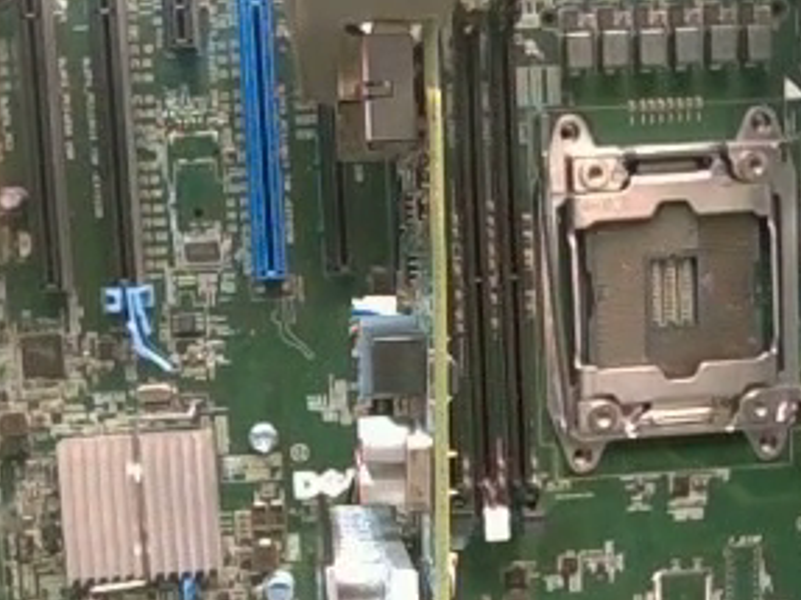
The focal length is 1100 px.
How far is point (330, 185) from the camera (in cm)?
31.1
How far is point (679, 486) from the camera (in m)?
0.33
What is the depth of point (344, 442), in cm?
32.1
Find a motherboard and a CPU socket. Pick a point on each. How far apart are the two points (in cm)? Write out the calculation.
Motherboard: pixel (704, 300), depth ~ 31.9 cm
CPU socket: pixel (674, 238), depth ~ 31.6 cm
Gap across the image ~ 2.0 cm
Depth gap = 31.9 - 31.6 = 0.3 cm
Straight-line distance = sqrt(gap across the image**2 + depth gap**2) = sqrt(2.0**2 + 0.3**2) = 2.0 cm
